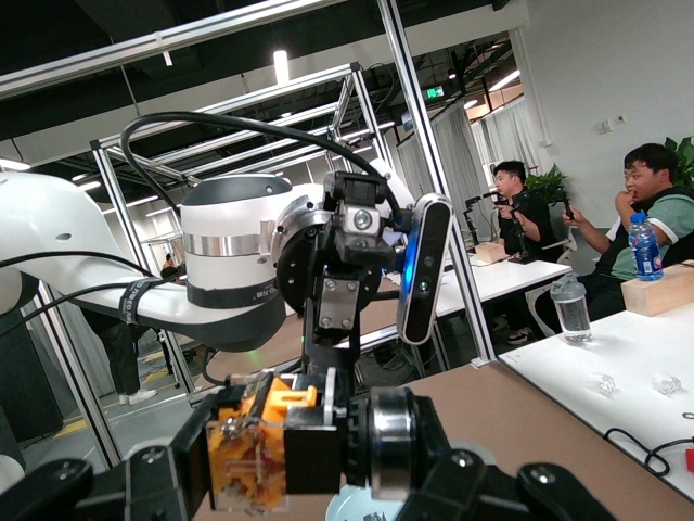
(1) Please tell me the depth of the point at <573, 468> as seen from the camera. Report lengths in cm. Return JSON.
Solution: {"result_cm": 77.4}
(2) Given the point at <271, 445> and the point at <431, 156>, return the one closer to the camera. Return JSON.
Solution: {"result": "point at <271, 445>"}
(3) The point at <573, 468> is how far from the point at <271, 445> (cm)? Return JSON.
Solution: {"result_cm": 84.9}
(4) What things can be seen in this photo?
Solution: A white robot arm, a black gripper, a camera, metal frames, tables, bottles, wooden blocks, plants and a few people are in view.
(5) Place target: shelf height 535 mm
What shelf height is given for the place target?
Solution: 535 mm
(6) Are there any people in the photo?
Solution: Yes, there are.
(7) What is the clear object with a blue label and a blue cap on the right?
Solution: It is a plastic bottle.
